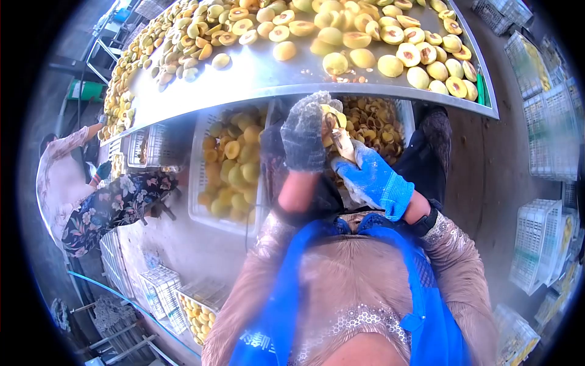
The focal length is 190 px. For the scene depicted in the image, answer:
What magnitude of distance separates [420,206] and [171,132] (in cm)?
126.4

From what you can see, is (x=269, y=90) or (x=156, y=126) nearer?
(x=269, y=90)

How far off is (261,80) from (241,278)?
0.48 metres

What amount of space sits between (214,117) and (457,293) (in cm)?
97.2

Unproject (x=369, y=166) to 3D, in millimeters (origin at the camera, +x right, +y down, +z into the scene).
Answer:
(81, -27, 241)

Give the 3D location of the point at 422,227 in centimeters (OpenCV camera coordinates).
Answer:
(17.0, 6.1, 24.0)

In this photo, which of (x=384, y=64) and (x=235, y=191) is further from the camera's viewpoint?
(x=235, y=191)

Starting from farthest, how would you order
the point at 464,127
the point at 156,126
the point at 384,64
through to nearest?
the point at 156,126, the point at 464,127, the point at 384,64

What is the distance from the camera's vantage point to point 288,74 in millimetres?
431

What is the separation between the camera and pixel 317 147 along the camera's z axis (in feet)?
0.80

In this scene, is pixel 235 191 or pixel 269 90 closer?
pixel 269 90

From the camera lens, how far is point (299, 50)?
42.0 cm

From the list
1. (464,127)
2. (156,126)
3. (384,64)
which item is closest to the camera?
(384,64)

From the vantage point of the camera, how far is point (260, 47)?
43.5cm

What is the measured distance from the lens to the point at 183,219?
3.589ft

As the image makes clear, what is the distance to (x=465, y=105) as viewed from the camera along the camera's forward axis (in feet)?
0.97

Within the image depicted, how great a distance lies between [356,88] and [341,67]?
0.09m

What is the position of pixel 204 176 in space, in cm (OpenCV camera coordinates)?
(-45.7, -4.7, 73.0)

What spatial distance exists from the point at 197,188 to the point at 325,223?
0.64m

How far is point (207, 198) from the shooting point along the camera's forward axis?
0.74 meters

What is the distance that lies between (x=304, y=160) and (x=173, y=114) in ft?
2.05

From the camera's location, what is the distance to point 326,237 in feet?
1.05

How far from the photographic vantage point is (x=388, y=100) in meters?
0.60
